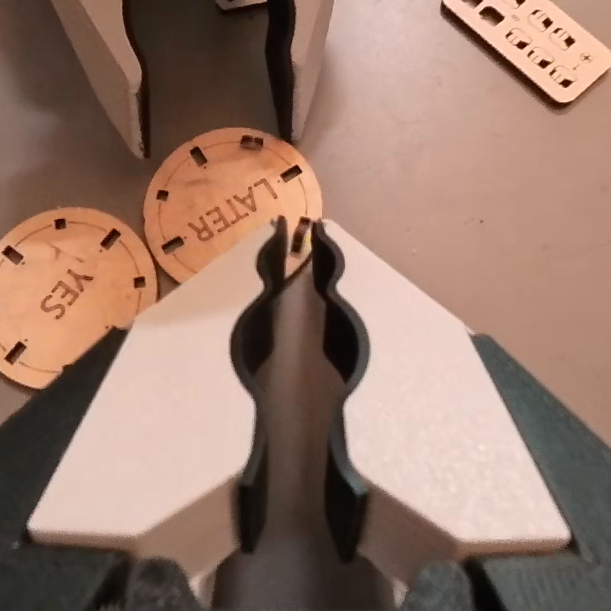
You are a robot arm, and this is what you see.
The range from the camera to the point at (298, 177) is six inches.
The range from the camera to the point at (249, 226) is six inches.
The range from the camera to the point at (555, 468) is three inches.
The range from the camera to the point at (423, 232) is six inches.
